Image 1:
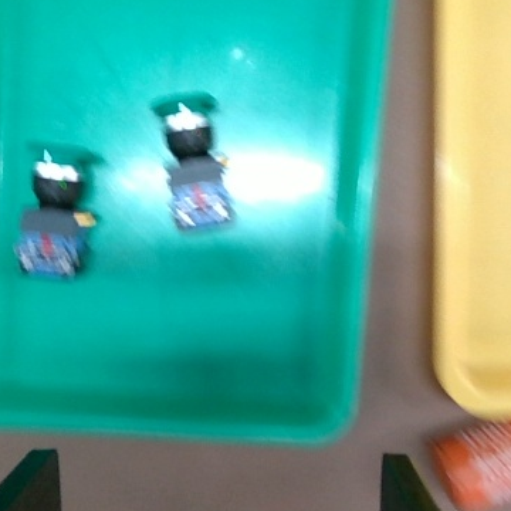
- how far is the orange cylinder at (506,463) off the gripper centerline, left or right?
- 16.6 centimeters to the right
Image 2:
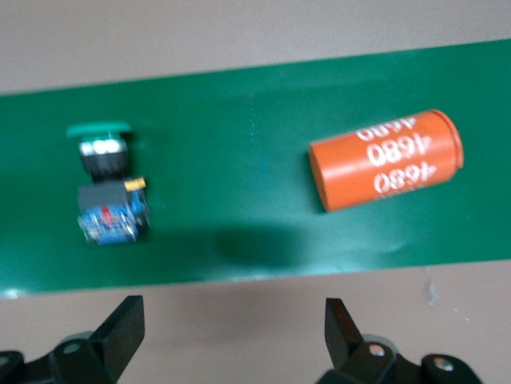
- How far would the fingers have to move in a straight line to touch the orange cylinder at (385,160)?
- 11.7 centimeters
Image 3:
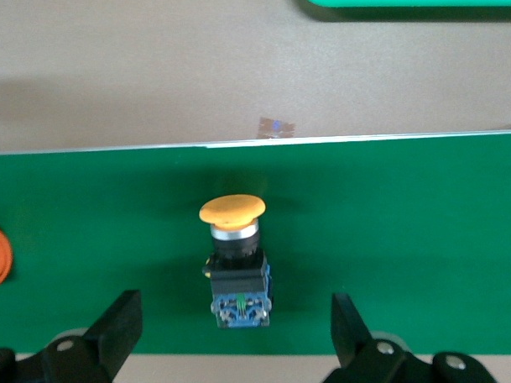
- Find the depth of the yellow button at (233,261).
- 17.8 centimeters
